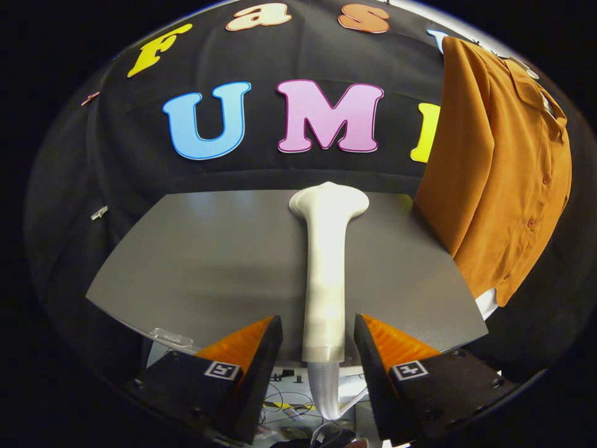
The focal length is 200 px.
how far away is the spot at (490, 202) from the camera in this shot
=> roughly 16.8 centimeters
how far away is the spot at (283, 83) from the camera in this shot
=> roughly 50.8 centimeters
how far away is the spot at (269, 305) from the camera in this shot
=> roughly 18.5 centimeters
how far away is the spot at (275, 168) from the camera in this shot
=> roughly 71.4 centimeters
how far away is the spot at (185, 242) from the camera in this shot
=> roughly 26.5 centimeters
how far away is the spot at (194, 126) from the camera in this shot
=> roughly 56.5 centimeters
